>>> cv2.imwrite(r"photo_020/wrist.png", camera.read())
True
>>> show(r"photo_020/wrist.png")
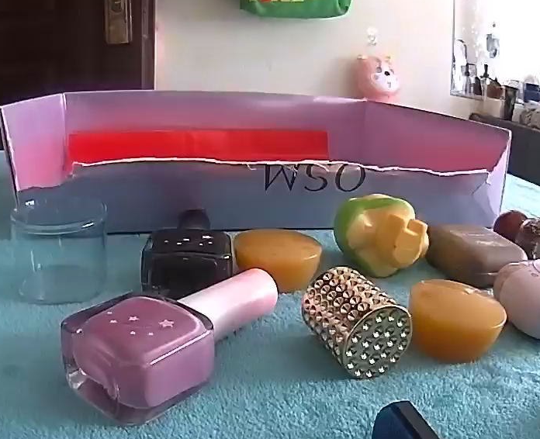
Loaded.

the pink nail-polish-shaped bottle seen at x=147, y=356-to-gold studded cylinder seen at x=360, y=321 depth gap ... 24 mm
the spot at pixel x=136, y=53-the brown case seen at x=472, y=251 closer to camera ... the brown case seen at x=472, y=251
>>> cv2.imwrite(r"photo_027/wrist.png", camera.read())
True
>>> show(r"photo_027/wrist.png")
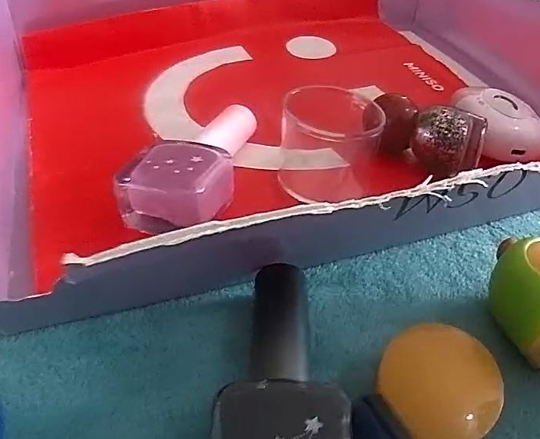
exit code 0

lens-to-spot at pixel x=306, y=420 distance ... 104 mm
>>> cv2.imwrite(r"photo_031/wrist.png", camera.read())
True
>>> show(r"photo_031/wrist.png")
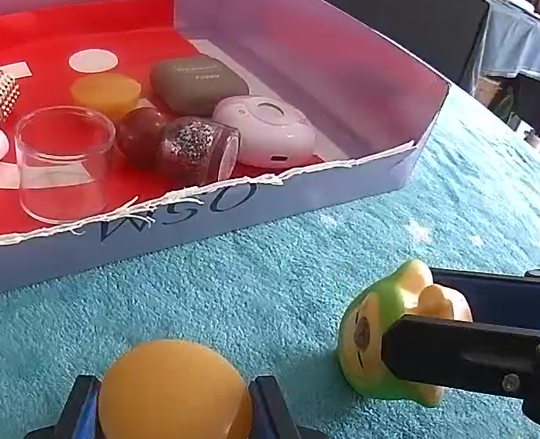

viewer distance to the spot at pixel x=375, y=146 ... 281 mm
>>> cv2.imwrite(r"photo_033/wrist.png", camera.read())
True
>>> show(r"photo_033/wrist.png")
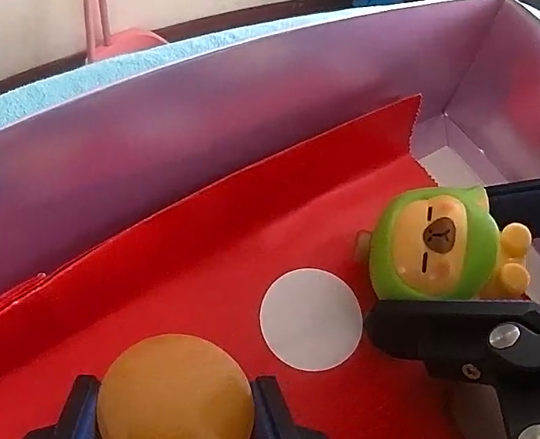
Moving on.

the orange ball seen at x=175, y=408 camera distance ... 101 mm
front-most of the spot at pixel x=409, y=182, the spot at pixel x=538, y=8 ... the spot at pixel x=409, y=182
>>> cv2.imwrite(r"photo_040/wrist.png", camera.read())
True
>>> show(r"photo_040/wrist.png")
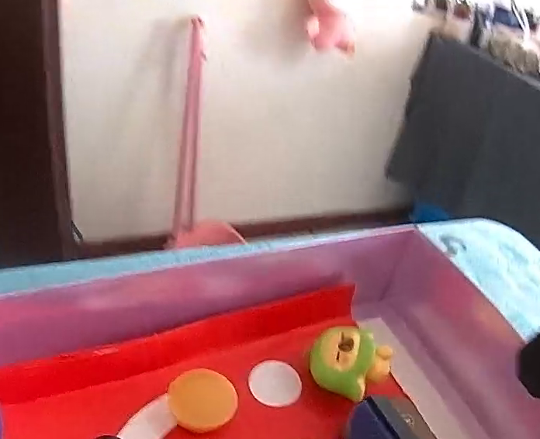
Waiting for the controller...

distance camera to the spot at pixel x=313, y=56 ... 1303 mm
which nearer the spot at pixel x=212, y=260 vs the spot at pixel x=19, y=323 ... the spot at pixel x=19, y=323
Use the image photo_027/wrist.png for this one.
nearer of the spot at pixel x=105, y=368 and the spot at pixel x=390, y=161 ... the spot at pixel x=105, y=368
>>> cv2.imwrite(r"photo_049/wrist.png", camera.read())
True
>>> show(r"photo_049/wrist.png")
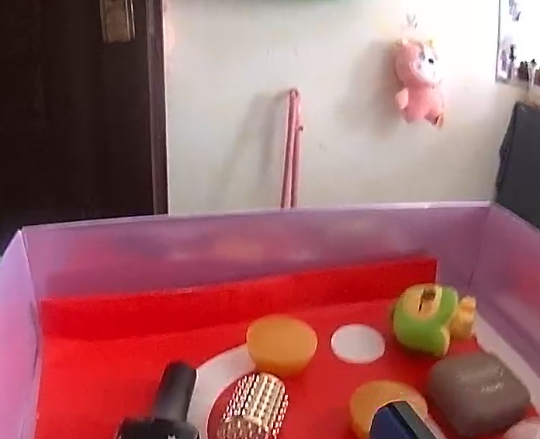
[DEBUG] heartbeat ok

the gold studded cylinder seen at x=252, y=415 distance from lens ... 185 mm
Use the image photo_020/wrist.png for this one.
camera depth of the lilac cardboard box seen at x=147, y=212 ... 238 mm
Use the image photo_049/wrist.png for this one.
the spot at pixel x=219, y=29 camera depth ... 1124 mm
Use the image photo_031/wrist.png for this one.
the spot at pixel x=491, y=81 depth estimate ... 1844 mm
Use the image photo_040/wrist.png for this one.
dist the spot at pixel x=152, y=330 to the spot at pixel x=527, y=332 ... 308 mm
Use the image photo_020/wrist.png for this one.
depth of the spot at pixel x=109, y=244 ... 227 mm
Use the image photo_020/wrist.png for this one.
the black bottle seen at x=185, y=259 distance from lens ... 173 mm
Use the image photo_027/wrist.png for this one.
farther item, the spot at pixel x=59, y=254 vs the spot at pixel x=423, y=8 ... the spot at pixel x=423, y=8
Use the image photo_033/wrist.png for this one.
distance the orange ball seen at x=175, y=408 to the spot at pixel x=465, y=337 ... 70 mm
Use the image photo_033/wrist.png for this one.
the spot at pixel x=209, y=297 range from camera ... 136 mm
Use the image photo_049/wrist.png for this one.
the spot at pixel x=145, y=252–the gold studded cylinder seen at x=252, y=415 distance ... 115 mm
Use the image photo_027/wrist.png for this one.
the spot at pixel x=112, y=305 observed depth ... 138 mm
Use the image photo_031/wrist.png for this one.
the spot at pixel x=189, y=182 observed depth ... 205 mm
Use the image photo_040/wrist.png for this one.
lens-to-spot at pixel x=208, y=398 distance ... 243 mm
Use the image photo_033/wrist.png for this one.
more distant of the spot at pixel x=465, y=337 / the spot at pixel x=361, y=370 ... the spot at pixel x=361, y=370
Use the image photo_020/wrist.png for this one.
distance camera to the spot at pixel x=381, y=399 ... 130 mm
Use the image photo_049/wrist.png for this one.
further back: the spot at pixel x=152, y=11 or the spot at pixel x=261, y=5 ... the spot at pixel x=261, y=5
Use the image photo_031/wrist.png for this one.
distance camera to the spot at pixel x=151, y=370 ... 108 mm
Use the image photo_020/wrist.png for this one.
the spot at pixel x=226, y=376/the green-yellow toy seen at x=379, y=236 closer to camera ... the spot at pixel x=226, y=376
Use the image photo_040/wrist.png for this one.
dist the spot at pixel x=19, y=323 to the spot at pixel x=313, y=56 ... 1227 mm
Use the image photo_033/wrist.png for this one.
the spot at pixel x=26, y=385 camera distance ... 111 mm
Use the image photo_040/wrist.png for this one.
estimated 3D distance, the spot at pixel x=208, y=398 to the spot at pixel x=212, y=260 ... 75 mm
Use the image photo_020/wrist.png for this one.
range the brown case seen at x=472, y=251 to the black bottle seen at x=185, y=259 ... 135 mm
